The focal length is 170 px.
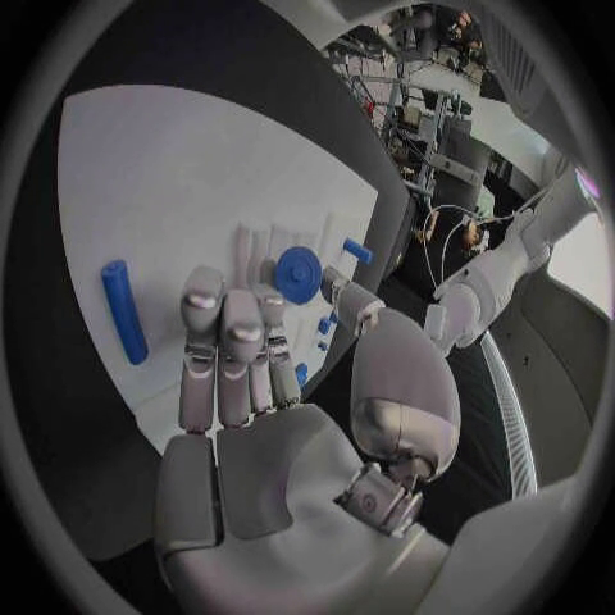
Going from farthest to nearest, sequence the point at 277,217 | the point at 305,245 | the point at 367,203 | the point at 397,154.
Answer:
the point at 397,154 → the point at 367,203 → the point at 305,245 → the point at 277,217

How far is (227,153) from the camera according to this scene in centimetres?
8.5

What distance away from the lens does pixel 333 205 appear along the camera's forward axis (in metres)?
0.192

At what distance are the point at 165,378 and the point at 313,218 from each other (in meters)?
0.187

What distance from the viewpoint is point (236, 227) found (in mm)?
115

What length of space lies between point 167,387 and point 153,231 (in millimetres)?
106

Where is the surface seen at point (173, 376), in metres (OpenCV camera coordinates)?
(-0.111, 0.048, 0.119)

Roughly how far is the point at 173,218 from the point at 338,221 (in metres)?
0.190

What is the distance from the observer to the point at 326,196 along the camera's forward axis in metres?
0.175

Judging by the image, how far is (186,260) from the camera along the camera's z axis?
96 mm

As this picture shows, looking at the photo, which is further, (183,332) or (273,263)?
(273,263)

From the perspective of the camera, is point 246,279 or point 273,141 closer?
point 273,141

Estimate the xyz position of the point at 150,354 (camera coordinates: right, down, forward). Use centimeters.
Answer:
(-11.2, 2.9, 9.6)

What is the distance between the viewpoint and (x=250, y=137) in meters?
0.091

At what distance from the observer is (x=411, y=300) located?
233.9 cm

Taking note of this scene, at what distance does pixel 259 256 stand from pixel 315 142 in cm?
10.1

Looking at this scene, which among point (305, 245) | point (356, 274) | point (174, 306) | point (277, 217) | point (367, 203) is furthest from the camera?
point (356, 274)

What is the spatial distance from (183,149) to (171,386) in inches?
5.73

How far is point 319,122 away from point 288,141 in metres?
0.042

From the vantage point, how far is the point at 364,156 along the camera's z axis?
200 millimetres

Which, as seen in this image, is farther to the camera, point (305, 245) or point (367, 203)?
point (367, 203)

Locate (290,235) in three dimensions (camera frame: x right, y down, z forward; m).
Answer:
(-0.012, -0.054, 0.160)

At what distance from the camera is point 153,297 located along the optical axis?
0.086m
